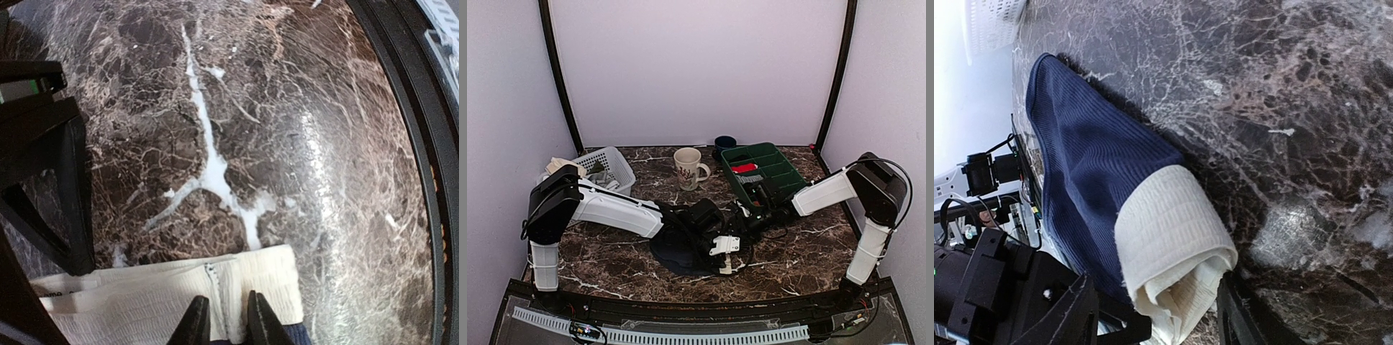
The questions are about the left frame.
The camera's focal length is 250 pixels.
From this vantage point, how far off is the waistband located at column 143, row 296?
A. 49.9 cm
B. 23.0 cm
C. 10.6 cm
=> C.
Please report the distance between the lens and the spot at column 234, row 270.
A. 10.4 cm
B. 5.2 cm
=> A.
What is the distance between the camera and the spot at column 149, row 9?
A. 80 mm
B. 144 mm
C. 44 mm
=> B.
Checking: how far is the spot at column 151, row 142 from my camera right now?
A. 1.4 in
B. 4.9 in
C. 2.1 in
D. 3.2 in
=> B.
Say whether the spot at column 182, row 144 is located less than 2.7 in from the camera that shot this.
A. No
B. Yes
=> A.
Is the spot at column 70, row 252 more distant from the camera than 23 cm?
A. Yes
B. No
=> B.
